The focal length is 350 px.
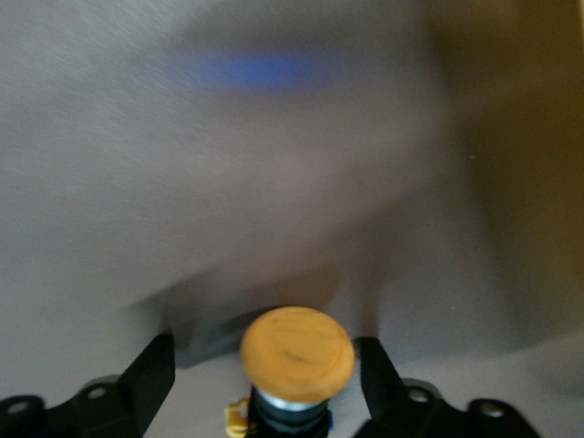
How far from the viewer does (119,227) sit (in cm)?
12.5

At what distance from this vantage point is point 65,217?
0.12 metres

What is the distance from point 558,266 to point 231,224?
119 mm

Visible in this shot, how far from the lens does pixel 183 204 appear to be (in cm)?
12.1

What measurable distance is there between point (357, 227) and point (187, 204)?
5.9 cm

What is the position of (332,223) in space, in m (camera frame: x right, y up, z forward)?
(0.013, -0.001, 0.123)

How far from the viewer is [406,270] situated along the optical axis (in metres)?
0.13

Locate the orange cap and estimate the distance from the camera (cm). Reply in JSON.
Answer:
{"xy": [297, 354], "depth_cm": 11.8}

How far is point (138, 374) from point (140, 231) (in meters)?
0.05

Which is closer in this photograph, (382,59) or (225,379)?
(382,59)

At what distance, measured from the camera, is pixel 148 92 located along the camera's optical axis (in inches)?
4.15

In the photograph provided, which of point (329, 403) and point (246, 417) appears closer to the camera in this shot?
point (246, 417)

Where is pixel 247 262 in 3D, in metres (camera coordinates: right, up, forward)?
(-0.017, -0.015, 0.131)

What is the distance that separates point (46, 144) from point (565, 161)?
0.17 metres

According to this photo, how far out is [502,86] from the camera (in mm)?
101

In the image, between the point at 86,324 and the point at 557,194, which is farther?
the point at 86,324

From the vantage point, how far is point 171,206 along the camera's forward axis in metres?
0.12

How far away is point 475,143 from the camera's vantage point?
0.11 meters
